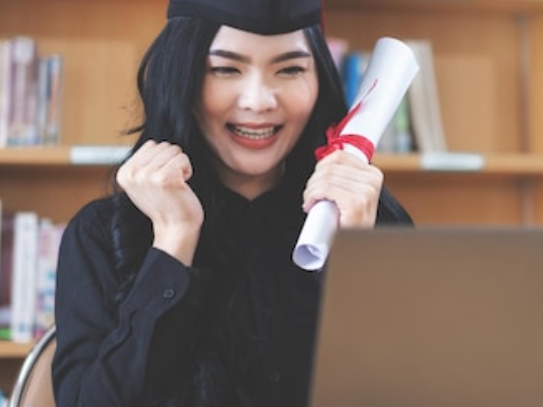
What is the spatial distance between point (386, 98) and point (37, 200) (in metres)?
1.78

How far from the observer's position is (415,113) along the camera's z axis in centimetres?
356

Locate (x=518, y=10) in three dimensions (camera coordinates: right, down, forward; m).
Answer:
(0.63, -0.49, 3.76)

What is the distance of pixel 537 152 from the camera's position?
12.5 feet

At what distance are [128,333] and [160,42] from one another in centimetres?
44

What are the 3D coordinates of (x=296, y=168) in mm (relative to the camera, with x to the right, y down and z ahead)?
(35, -50, 2110)

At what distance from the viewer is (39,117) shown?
3.31m

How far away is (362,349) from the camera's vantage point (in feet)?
3.28

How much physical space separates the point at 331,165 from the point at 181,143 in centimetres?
26

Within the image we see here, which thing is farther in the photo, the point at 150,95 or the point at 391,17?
the point at 391,17

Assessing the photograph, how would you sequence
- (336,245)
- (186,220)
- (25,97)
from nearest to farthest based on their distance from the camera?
(336,245), (186,220), (25,97)

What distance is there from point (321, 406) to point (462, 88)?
2.91 metres

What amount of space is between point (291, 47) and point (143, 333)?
18.3 inches

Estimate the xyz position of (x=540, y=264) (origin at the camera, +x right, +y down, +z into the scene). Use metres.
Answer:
(0.19, 0.04, 1.03)

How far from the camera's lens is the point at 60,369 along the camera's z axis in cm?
182

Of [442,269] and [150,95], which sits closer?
[442,269]

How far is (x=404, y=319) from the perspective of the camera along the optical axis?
100 cm

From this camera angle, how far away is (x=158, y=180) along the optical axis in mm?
1847

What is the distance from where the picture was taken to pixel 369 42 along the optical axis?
374 centimetres

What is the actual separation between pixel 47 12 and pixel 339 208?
1923mm

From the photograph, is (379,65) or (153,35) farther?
(153,35)

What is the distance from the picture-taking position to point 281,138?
2.01 metres

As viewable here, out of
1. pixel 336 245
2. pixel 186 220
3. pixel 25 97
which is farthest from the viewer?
pixel 25 97
